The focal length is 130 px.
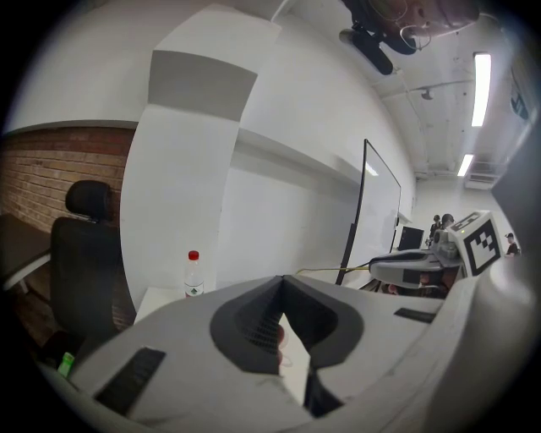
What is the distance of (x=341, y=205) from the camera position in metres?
1.026

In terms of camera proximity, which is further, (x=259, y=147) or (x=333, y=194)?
(x=333, y=194)

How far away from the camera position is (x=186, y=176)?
37.6cm

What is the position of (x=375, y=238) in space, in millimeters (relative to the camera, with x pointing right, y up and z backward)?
(822, -193, -854)

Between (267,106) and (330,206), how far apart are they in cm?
81.0

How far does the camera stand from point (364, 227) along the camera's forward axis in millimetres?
710

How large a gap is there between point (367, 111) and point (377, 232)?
1.248 metres

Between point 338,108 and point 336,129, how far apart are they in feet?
0.698

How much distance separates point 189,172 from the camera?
1.242ft

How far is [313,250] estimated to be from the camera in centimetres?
94.8

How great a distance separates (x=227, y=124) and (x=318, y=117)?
0.546 metres

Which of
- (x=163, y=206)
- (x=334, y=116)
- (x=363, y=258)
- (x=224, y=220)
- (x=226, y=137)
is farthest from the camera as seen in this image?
(x=363, y=258)

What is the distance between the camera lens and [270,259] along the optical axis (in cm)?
78.4

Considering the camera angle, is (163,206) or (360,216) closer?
(163,206)

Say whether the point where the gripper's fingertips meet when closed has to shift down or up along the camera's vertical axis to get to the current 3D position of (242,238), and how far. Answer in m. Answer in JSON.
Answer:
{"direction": "down", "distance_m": 0.079}

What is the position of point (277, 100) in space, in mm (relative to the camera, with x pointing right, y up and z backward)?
(21, 567, -501)

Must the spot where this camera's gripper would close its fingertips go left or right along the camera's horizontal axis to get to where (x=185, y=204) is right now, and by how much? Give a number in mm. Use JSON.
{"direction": "left", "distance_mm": 312}

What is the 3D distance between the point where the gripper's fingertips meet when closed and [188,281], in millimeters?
353

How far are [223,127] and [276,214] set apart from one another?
1.720 feet

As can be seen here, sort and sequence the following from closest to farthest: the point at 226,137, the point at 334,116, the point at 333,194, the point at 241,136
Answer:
the point at 226,137, the point at 241,136, the point at 334,116, the point at 333,194

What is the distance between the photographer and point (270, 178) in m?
0.708

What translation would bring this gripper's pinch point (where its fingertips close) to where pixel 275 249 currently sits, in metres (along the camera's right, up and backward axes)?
(0.008, -0.169, -0.682)

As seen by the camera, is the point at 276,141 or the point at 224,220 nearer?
the point at 276,141

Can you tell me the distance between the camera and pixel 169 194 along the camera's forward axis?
358mm

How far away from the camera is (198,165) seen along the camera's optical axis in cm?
38.8

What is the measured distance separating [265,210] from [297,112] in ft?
1.846

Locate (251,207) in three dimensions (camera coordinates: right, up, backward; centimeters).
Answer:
(-11.9, 4.0, -68.3)
